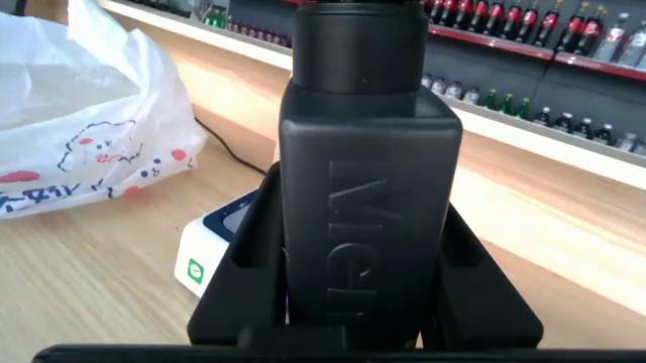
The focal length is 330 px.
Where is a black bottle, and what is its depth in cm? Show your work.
Position in the image: (370, 132)
Endpoints: (281, 175), (452, 175)
Apparent size = 452 − 281 = 171 px
True size ≈ 3.5 cm
Distance from the camera = focal length × true size ÷ apparent size = 330 × 3.5 ÷ 171 = 6.8 cm
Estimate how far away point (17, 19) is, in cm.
38.4
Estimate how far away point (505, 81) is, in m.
1.729
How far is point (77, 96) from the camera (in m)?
0.434
